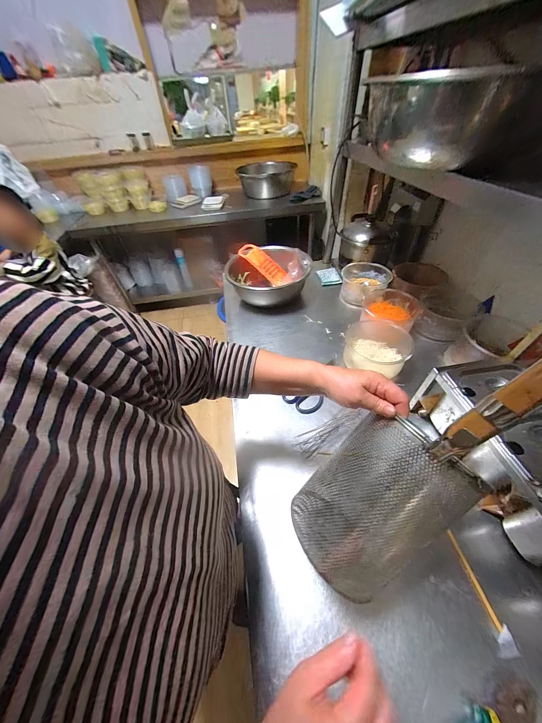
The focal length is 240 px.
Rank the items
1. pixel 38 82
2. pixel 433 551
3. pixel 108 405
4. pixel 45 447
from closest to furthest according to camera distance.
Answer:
pixel 45 447 < pixel 108 405 < pixel 433 551 < pixel 38 82

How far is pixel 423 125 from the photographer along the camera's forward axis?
479 mm

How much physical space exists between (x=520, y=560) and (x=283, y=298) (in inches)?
33.48

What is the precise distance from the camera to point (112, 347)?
0.688ft

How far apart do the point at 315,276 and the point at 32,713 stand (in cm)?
117.0

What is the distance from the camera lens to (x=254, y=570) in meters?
0.453

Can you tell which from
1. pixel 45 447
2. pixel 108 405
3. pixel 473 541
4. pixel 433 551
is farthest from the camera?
pixel 473 541

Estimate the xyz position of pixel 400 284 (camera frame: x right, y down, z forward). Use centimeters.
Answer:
(46.1, -27.3, 86.3)

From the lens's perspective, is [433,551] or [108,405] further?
[433,551]

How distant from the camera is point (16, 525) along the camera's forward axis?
0.429 feet

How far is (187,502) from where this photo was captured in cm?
23.5

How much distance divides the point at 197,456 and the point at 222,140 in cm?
234.4

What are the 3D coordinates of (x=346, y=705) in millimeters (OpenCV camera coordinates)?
(59, 269, 190)

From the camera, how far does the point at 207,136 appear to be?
6.193ft

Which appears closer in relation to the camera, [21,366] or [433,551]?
[21,366]

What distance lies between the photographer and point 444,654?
35.5cm

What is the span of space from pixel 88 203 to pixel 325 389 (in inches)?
95.73

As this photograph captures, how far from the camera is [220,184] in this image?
2004 millimetres

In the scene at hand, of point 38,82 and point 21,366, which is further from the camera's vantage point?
point 38,82

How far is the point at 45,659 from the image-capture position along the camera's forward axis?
12.9 cm

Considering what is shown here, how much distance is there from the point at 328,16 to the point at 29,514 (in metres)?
1.221

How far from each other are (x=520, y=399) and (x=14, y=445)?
14.45 inches

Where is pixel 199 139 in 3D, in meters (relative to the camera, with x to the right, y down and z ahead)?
(-0.543, -1.696, 1.854)
